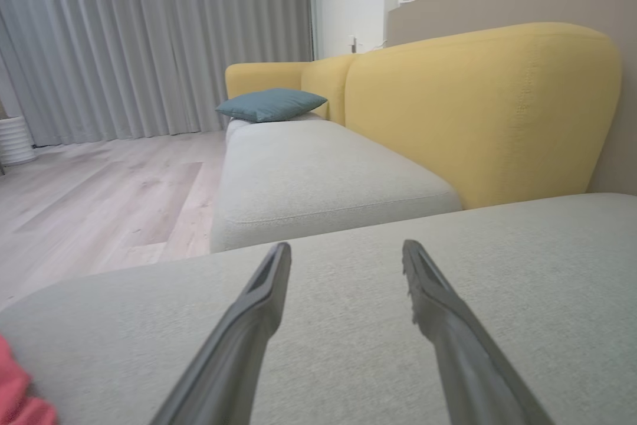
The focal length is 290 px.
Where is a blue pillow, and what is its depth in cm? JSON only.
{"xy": [270, 105], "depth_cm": 152.0}
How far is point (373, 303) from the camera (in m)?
0.273
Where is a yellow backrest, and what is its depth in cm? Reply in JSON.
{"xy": [488, 102], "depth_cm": 61.1}
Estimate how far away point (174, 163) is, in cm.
214.9
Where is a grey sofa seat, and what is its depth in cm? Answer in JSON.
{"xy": [579, 281], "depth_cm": 29.0}
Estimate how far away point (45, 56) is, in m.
2.564
